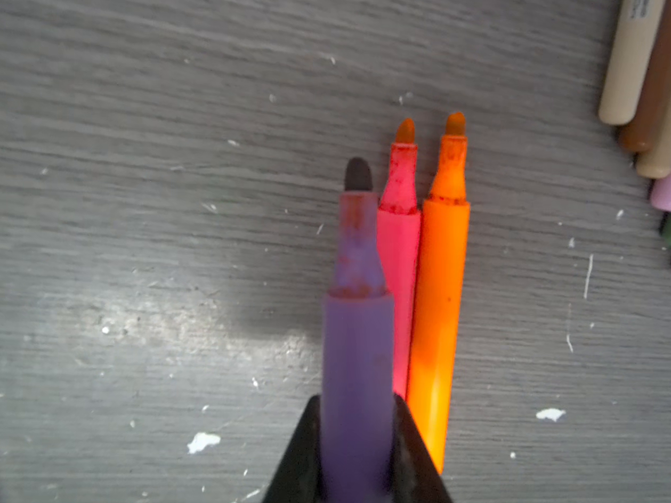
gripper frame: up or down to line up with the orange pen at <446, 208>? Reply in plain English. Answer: For pointing at the orange pen at <446, 208>, the required vertical shift in the gripper's own frame is up.
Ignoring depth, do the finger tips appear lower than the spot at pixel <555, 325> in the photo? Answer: Yes.
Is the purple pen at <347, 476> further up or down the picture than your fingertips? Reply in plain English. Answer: The purple pen at <347, 476> is further down in the picture.
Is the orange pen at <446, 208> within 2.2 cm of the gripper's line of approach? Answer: No
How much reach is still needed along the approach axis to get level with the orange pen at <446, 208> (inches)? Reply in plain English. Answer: Along where the gripper points, the separation between its tips and the orange pen at <446, 208> is 1.3 in.
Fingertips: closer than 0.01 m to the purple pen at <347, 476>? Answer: No
